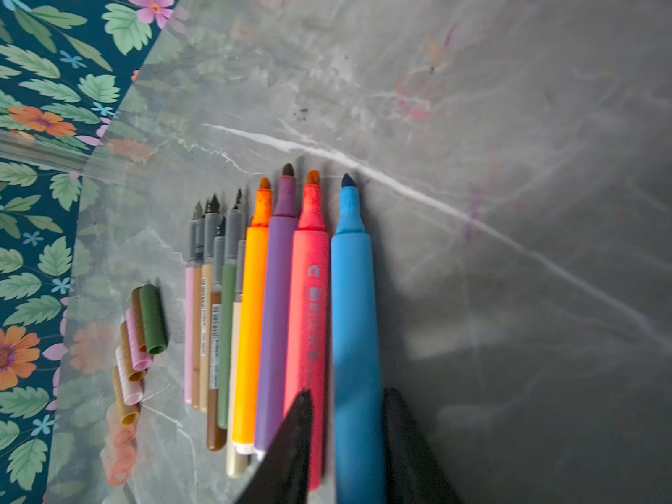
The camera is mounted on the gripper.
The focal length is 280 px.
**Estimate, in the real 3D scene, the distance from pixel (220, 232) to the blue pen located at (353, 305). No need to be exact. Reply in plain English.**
The real-world distance between pixel (220, 232) and the blue pen located at (353, 305) is approximately 12 centimeters.

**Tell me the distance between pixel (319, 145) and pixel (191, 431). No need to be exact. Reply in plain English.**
The estimated distance from pixel (191, 431) to pixel (319, 145) is 19 centimeters.

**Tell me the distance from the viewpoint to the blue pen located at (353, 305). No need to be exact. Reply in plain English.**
The blue pen located at (353, 305) appears at a camera distance of 9 centimeters.

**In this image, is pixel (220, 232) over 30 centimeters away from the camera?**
no

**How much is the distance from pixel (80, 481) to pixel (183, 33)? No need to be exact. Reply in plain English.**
Pixel (183, 33) lies at a distance from pixel (80, 481) of about 50 centimeters.

